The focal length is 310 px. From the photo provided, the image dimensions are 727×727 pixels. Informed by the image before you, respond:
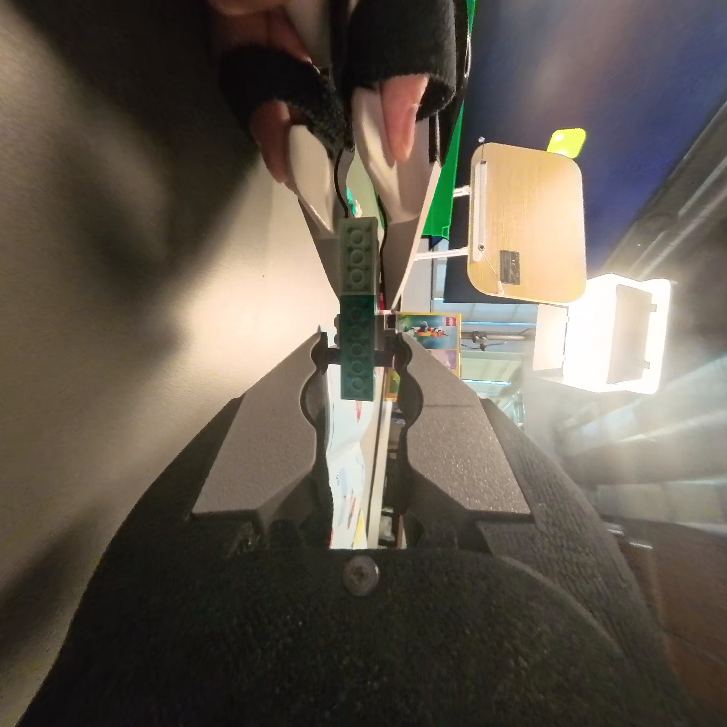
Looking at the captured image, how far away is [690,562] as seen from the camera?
8.770ft

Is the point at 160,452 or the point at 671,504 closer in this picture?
the point at 160,452

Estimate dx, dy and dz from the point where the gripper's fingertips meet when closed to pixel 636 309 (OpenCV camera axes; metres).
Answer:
(0.484, -0.081, 0.387)

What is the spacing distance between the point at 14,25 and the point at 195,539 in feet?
0.363

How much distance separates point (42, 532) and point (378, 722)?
8.5 centimetres

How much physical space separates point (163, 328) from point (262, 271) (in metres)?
0.069

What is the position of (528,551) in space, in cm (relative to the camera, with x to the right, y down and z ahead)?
(3.1, 3.5, 5.7)

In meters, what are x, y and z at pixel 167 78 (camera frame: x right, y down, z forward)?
(-0.063, -0.091, 0.097)

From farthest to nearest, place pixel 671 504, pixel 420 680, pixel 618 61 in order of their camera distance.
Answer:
pixel 671 504, pixel 618 61, pixel 420 680

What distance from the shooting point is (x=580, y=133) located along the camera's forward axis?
131.3 cm

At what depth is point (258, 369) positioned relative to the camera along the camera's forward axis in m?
0.158

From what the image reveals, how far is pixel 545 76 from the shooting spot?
1.169 m

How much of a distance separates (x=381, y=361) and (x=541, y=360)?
2.700 feet

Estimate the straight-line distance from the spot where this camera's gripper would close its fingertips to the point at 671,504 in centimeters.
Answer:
369.2

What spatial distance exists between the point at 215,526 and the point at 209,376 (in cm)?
7.6

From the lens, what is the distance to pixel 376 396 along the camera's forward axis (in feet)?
1.722

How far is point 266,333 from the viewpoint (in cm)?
16.5

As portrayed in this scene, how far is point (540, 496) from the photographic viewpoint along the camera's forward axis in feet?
0.217

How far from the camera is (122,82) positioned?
84mm

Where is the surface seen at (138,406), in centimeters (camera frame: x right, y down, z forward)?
(-6.9, 1.3, 9.4)

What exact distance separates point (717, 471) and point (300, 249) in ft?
11.123

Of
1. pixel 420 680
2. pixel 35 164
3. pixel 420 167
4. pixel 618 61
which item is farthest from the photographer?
pixel 618 61

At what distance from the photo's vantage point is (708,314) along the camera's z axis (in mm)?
2612

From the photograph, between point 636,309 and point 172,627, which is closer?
point 172,627

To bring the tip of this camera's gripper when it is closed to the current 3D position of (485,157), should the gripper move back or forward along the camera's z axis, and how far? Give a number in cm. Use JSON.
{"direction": "forward", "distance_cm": 47.7}

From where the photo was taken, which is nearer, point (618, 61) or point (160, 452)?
point (160, 452)

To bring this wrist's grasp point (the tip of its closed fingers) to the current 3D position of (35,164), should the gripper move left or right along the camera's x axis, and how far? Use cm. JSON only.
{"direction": "left", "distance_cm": 7.2}
